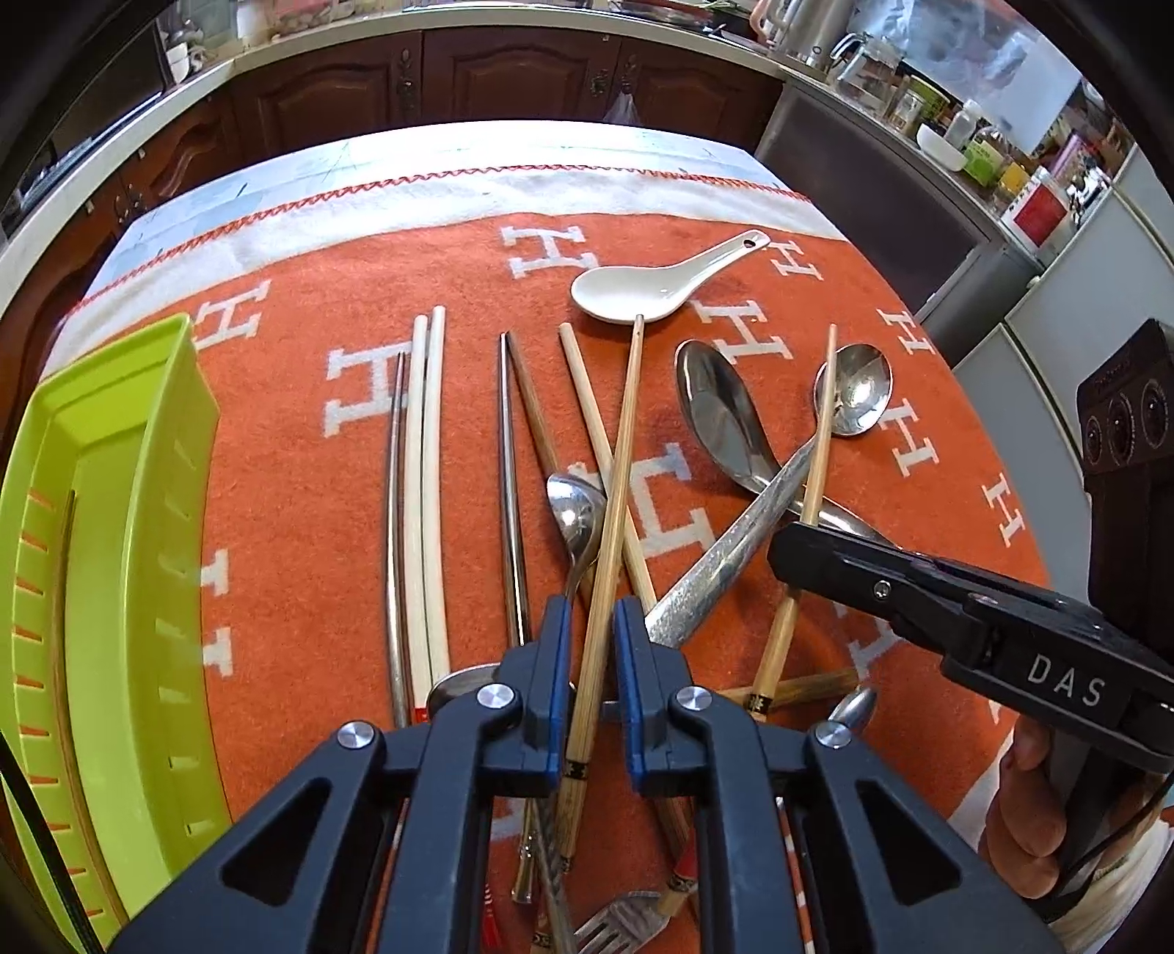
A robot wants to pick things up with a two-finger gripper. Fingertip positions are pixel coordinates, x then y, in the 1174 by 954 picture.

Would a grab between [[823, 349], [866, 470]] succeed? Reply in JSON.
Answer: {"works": false, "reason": "finger_hits_object"}

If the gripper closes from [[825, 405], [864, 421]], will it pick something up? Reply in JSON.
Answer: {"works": false, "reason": "too_narrow"}

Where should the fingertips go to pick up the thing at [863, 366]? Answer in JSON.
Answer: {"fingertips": [[795, 373], [887, 443]]}

